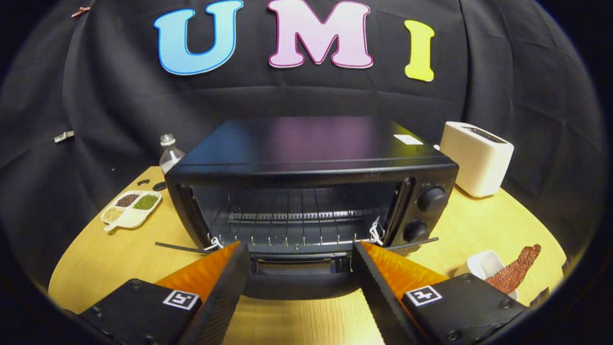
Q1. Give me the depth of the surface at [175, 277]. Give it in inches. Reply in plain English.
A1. In camera coordinates, the surface at [175, 277] has a depth of 3.4 in.

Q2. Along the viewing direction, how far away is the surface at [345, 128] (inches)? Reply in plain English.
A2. The distance between the lens and the surface at [345, 128] is 12.9 in.

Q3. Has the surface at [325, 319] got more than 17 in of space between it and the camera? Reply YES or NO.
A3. NO

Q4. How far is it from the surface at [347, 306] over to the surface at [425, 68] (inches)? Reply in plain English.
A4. Between the surface at [347, 306] and the surface at [425, 68], the distance is 36.1 in.

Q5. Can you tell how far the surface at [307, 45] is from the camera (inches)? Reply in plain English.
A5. The scene depth at the surface at [307, 45] is 23.2 in.

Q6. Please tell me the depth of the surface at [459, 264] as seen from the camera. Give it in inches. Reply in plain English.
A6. From the look of it, the surface at [459, 264] is 10.8 in from the camera.

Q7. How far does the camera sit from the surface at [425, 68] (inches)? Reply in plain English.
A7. The picture puts the surface at [425, 68] at a depth of 26.2 in.

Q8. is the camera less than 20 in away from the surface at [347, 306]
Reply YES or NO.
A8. YES

